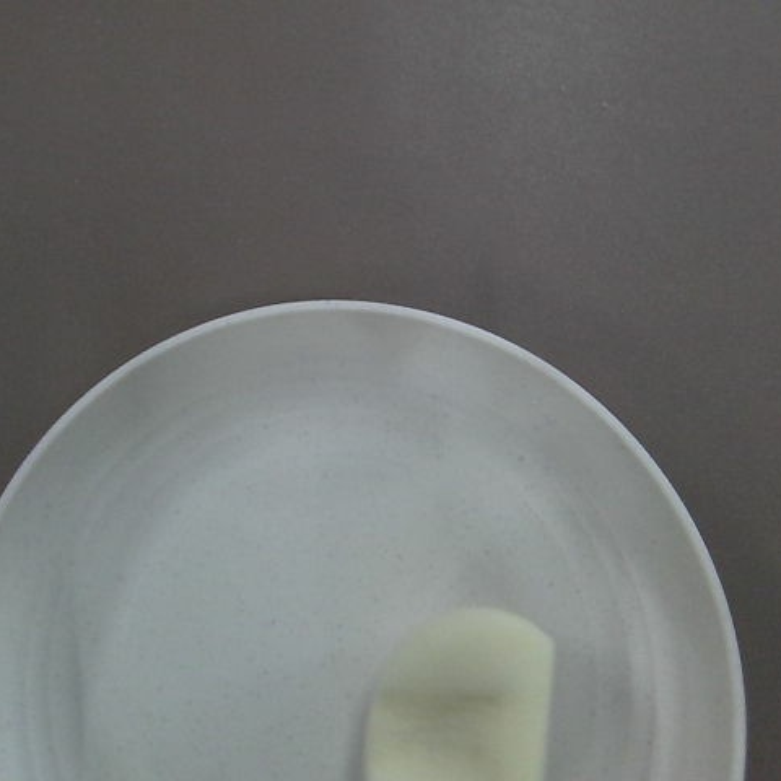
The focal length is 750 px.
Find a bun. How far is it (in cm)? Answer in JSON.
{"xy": [464, 703], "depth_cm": 20.1}
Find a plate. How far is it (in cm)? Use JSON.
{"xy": [261, 488], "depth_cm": 21.9}
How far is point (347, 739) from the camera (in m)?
0.204
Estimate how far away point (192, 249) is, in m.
0.245
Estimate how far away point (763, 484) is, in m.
0.214
